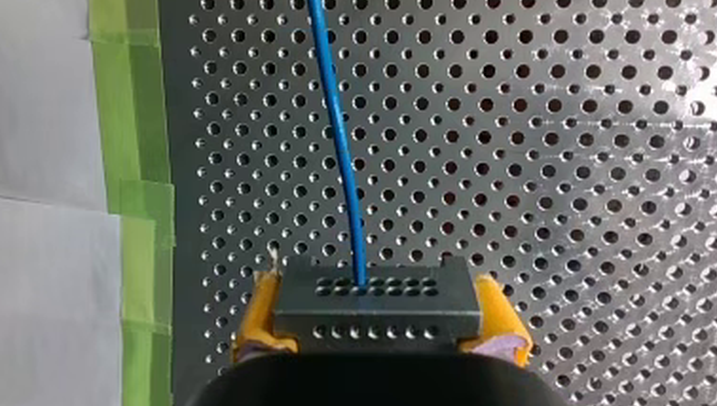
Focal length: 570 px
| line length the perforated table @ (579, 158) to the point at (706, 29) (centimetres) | 9.8 |
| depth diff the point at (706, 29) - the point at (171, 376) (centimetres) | -11.3 |
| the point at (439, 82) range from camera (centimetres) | 35.6 |
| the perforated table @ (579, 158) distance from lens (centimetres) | 35.0 |
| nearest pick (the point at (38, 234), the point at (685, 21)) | point at (685, 21) |
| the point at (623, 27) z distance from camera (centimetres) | 33.1 |
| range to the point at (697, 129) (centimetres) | 33.4 |
